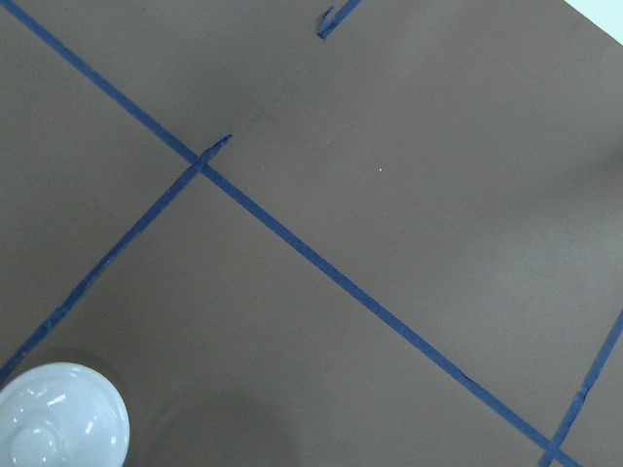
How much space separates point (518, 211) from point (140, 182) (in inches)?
12.97

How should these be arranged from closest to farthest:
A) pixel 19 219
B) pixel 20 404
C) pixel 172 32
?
pixel 20 404
pixel 19 219
pixel 172 32

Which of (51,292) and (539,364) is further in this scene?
(539,364)

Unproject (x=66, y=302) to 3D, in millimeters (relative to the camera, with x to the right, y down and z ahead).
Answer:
(-187, 51, 345)

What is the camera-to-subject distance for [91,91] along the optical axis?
1.203 ft

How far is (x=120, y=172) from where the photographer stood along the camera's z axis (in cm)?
36.4

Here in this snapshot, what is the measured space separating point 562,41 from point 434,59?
0.481ft

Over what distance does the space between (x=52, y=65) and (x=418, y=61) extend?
1.028 ft

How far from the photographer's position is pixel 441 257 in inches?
15.46

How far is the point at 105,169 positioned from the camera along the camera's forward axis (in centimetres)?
36.3

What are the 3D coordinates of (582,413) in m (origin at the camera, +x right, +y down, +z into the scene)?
(0.235, 0.155, 0.390)

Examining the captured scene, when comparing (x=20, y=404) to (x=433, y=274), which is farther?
(x=433, y=274)

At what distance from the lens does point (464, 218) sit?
0.401 m

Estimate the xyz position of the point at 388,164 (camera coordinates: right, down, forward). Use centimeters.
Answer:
(6.8, -6.2, 39.9)

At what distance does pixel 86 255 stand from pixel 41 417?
120 mm

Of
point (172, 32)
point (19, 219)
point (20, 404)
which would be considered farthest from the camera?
point (172, 32)

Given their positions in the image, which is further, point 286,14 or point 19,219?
point 286,14

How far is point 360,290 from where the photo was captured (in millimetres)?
379

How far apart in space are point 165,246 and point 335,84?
203 mm

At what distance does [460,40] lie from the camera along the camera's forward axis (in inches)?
16.89

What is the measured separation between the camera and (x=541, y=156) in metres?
0.424

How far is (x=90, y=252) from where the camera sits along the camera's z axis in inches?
13.91

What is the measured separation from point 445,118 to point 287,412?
29.0cm
